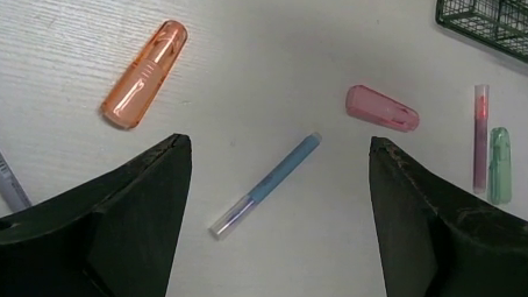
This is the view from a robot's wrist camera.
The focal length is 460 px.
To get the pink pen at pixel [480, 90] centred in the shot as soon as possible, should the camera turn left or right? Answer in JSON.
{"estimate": "right"}
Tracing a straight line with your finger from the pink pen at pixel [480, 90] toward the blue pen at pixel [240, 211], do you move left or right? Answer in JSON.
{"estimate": "left"}
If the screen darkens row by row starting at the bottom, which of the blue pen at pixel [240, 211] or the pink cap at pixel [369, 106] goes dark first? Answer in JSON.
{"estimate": "the blue pen"}
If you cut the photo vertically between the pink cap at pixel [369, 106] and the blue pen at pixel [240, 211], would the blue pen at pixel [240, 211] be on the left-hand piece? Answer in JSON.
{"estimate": "yes"}
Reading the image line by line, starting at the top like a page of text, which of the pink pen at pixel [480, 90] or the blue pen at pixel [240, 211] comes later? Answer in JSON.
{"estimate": "the blue pen"}
